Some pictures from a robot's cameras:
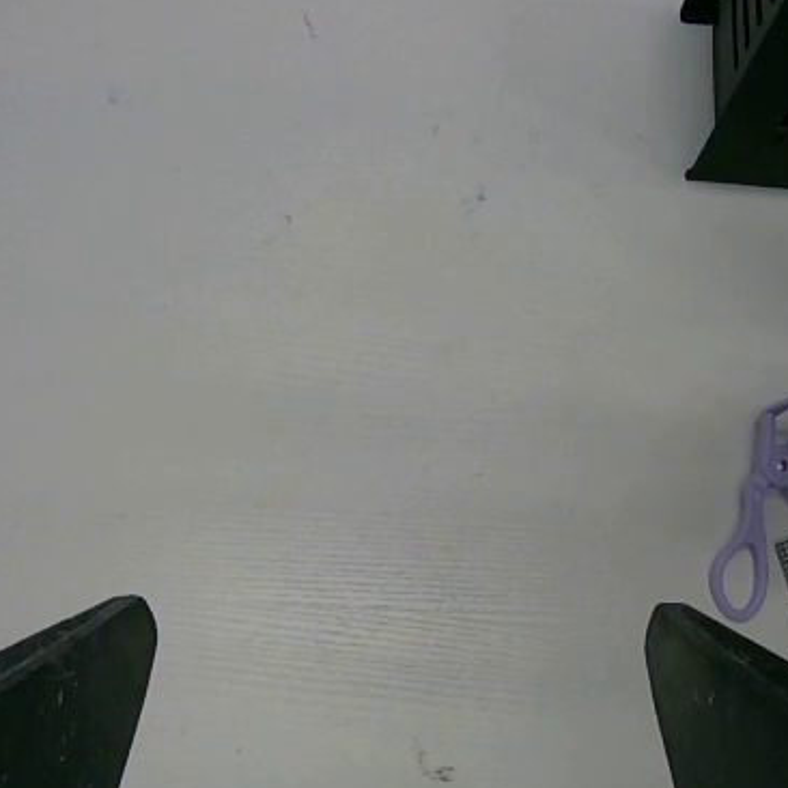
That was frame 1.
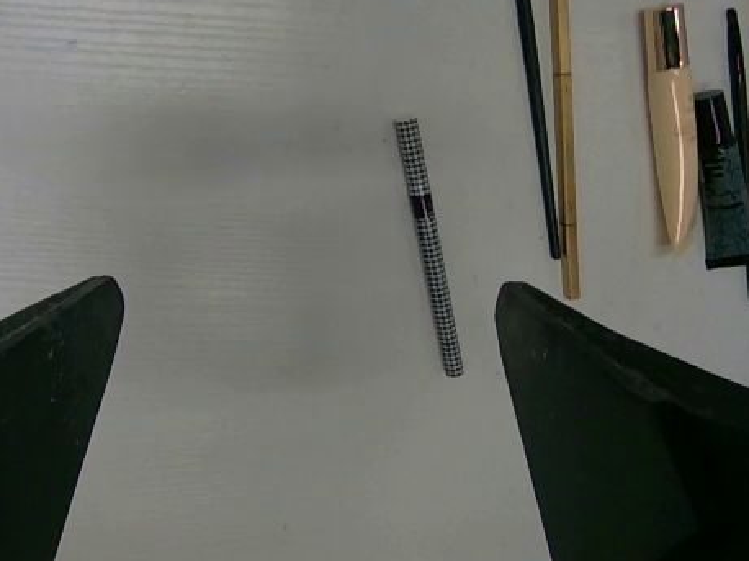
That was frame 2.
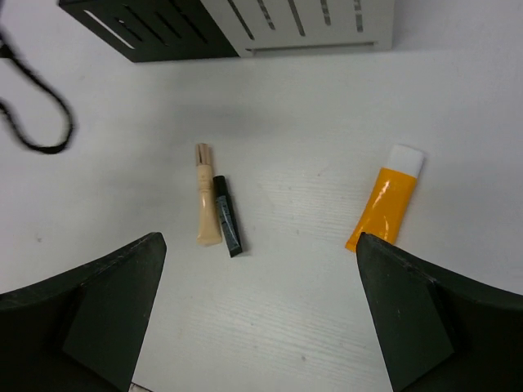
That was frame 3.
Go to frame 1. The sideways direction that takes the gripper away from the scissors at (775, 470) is left.
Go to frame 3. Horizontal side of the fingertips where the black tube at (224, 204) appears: left
